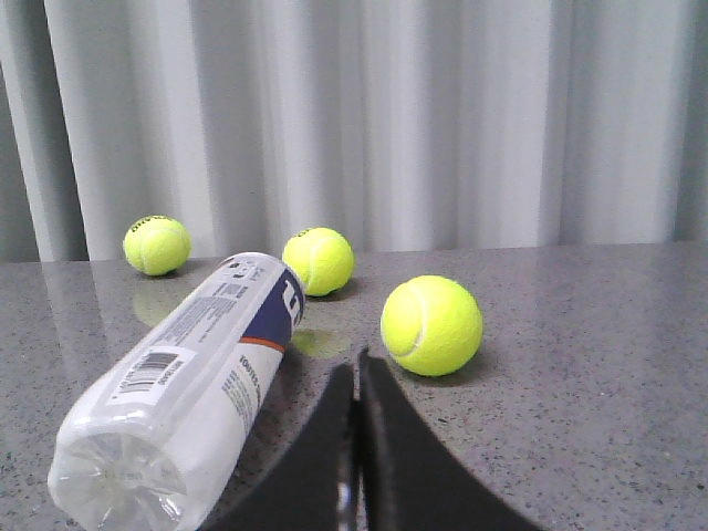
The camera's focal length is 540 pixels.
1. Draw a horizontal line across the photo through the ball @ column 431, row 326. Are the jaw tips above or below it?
below
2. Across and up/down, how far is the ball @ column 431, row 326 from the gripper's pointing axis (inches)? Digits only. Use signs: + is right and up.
[+1.8, -3.5]
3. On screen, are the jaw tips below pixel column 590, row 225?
yes
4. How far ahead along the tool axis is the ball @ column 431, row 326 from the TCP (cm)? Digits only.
20.0
